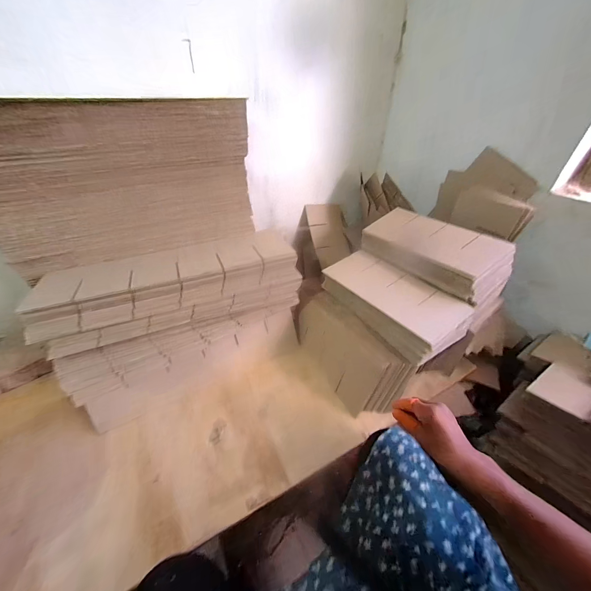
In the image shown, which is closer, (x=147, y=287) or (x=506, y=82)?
(x=147, y=287)

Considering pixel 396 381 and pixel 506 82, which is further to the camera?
pixel 506 82

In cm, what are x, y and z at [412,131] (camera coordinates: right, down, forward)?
(41.6, -58.2, 89.5)

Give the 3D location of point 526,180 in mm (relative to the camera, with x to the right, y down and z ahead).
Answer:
(630, -314, 688)

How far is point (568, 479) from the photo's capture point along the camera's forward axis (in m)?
0.50

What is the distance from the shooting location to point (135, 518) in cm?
48.8

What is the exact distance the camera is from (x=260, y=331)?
2.545ft

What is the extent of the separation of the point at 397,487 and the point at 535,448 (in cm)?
35.0

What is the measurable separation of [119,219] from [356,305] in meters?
0.63

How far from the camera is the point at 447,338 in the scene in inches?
22.61

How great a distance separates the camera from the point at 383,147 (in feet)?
3.31

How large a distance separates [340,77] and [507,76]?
18.31 inches

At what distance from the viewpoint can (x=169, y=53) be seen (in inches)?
25.12

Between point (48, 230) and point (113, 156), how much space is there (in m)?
0.22

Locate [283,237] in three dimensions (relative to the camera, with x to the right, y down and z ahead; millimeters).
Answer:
(-51, -242, 1054)

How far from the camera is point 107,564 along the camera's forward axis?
43.8cm

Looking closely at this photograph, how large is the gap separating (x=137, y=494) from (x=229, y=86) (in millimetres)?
1026

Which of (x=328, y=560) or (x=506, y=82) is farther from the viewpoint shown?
(x=506, y=82)

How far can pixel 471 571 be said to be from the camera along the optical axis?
34.1 cm

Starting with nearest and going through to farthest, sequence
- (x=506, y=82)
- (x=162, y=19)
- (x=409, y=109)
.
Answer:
(x=162, y=19)
(x=506, y=82)
(x=409, y=109)

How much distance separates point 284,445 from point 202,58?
991mm

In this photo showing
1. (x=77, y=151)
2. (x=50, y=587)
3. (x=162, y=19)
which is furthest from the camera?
(x=162, y=19)

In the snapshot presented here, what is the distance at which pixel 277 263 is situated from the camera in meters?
0.64
